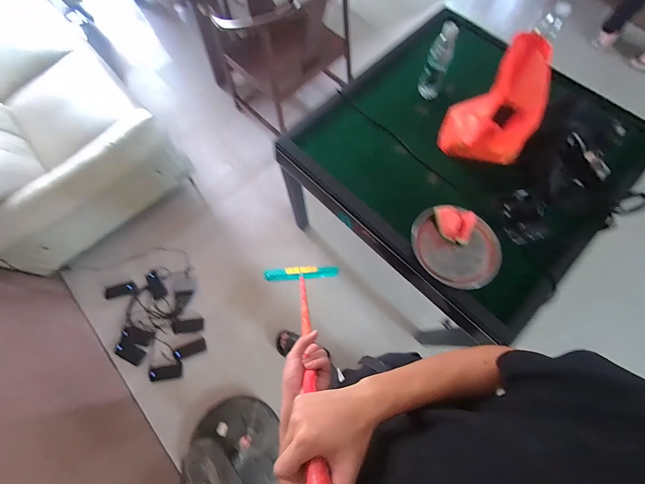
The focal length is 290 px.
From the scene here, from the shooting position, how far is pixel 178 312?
1.53 m

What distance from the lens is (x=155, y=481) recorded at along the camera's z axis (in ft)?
3.86

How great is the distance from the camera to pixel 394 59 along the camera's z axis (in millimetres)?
1020

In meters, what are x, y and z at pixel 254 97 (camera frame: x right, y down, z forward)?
(-0.422, -0.896, 1.803)

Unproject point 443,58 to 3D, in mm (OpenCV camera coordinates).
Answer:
(384, -585, 925)

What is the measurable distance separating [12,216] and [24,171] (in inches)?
10.09

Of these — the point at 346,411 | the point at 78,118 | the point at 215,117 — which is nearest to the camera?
the point at 346,411

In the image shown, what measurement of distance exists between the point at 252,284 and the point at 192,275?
337 millimetres

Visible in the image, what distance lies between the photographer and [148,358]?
145.8cm

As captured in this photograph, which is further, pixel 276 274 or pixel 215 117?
pixel 215 117

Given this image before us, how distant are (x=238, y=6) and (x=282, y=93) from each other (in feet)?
3.88

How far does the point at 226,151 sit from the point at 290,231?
0.70 metres

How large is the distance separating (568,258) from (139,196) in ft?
6.21

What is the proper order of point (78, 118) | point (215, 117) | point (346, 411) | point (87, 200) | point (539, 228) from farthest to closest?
point (215, 117) > point (78, 118) > point (87, 200) > point (539, 228) > point (346, 411)

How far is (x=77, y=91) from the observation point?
1.58m

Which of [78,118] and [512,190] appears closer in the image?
[512,190]

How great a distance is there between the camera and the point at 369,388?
0.35m

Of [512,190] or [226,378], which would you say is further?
[226,378]

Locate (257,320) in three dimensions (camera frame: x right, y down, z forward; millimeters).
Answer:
(-353, 426, 1570)

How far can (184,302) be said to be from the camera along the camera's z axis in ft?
5.10

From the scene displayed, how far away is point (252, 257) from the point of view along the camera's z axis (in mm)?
1647

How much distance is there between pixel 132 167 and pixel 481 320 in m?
1.60

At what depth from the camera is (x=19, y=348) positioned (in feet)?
3.35
